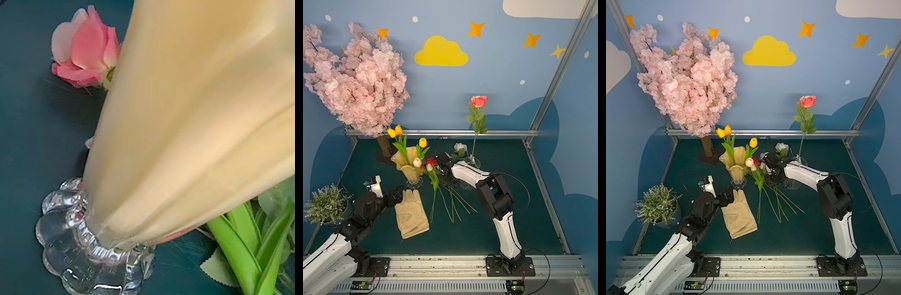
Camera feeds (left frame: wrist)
Operator: Where along the depth axis is the spot at (1, 110), counting from the camera, in millimetres? Return JSON.
Robot: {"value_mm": 305}
Operator: Is the spot at (247, 93) or the spot at (110, 222) the nearer one? Return JSON.
Robot: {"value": "spot at (247, 93)"}
Operator: How long would a straight line from the spot at (45, 151) to the spot at (218, 281) be, in millimetres? Return JSON.
Robot: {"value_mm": 162}
Operator: I need to know: is the spot at (121, 272) nearer the camera than the spot at (218, 281) is? Return JSON.
Robot: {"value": true}
Operator: Could you estimate how far the spot at (199, 268) is from the camera, in millimetres? Return JSON.
Robot: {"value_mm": 314}
Operator: distance from camera to the spot at (45, 151), in millimetres? Return JSON.
Robot: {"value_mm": 304}
Operator: Determine the distance from the spot at (121, 272) to the spot at (247, 93). Answer in millimetres. Return JSON.
Robot: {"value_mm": 171}
